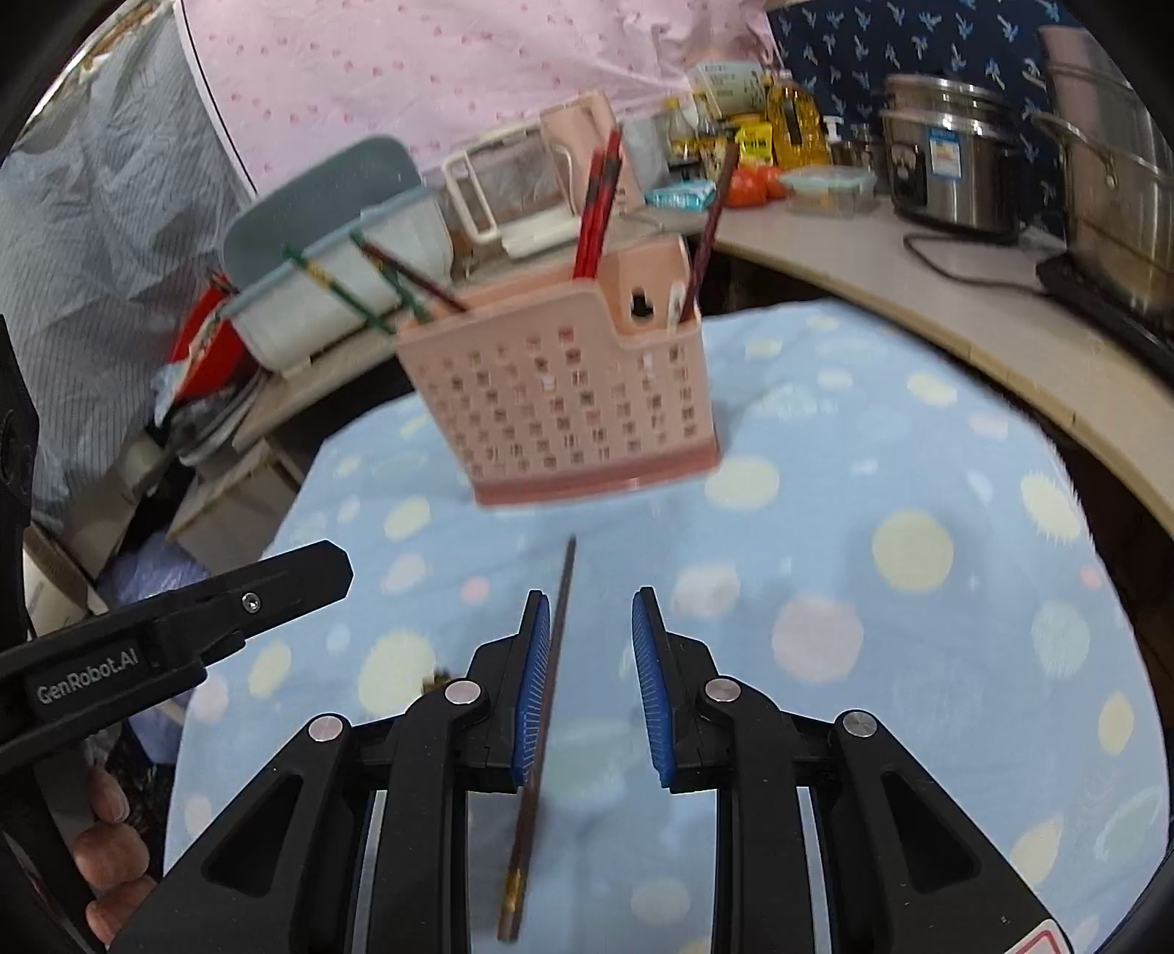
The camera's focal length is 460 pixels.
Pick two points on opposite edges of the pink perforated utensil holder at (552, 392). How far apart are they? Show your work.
Real size: about 15.7 cm
Edge pixels: (534, 269), (589, 494)
Apparent size = sqrt((589 - 534)^2 + (494 - 269)^2) = 232 px
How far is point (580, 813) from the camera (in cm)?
17.0
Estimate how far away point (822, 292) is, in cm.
45.0
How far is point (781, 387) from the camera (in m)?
0.34
